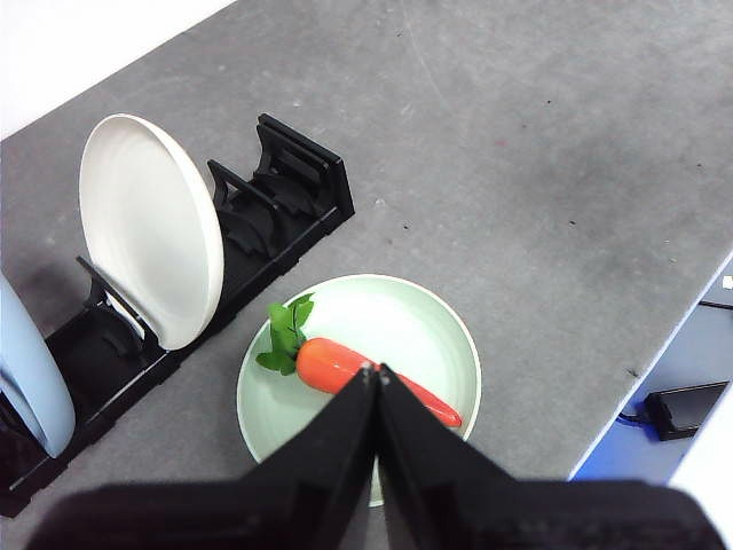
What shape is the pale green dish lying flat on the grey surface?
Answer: Round
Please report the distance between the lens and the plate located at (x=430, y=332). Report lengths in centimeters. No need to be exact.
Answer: About 46 cm from the camera.
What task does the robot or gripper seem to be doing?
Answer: Possibly handling a toy carrot or the plate under it
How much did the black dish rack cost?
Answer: Can't tell from the photo
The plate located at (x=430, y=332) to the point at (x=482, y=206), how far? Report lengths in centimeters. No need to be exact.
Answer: I get 16 cm.
